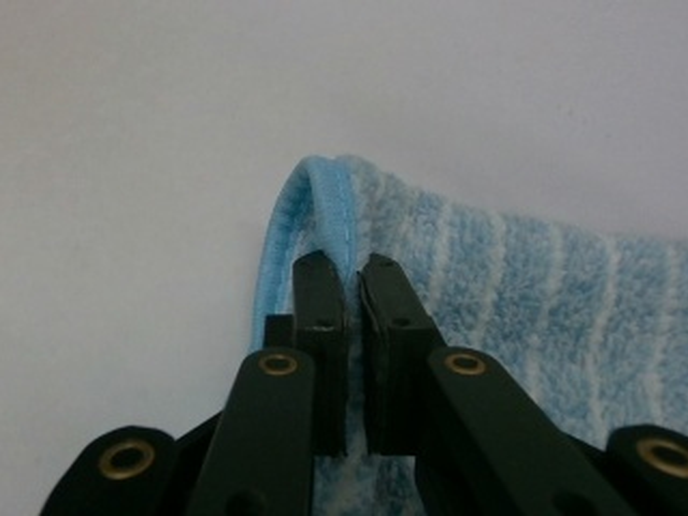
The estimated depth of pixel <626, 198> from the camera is seventeen centimetres.
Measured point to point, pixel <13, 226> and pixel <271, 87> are ten centimetres apart.
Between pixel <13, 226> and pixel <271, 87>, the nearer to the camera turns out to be pixel <13, 226>.
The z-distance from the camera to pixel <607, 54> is twenty centimetres.
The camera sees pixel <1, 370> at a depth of twelve centimetres.
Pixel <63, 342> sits thirteen centimetres from the camera.
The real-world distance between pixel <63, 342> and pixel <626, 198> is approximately eighteen centimetres.
